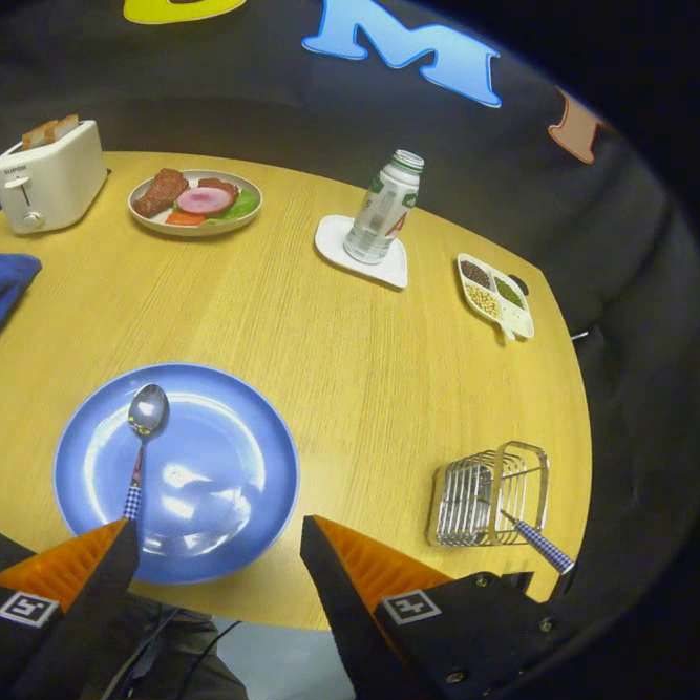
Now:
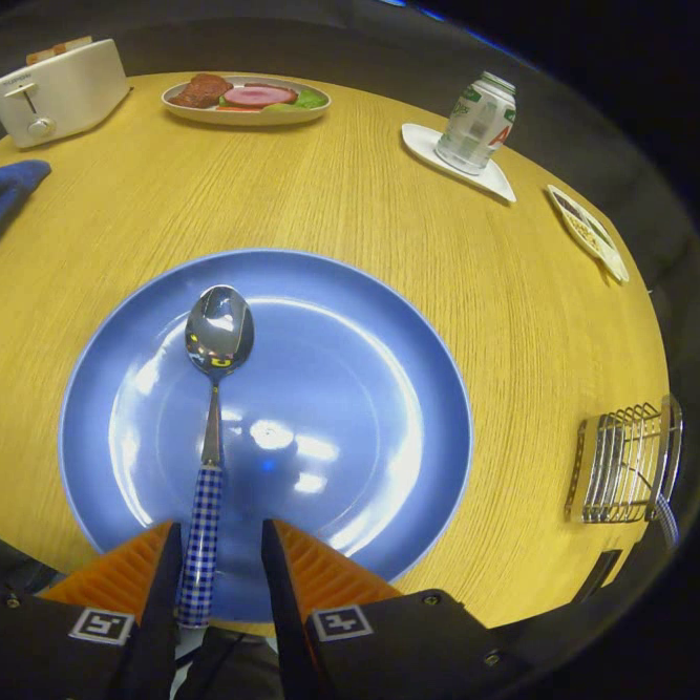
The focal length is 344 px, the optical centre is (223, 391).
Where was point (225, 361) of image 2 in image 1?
[146, 431]
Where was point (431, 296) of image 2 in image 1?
[298, 384]
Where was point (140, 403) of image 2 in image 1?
[101, 453]
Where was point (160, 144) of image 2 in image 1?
[123, 250]
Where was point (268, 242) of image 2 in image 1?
[186, 351]
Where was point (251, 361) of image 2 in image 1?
[167, 431]
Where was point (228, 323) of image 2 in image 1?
[153, 408]
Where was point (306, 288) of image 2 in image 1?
[203, 386]
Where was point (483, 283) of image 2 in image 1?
[348, 370]
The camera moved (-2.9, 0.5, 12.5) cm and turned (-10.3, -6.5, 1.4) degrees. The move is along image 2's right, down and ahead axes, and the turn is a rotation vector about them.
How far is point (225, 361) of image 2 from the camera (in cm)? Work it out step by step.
In image 1: (146, 431)
Lens distortion: too large to triangulate
Depth by eye ~ 16.2 cm
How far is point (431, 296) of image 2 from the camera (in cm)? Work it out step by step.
In image 1: (298, 384)
Lens distortion: too large to triangulate
Depth by eye ~ 19.2 cm
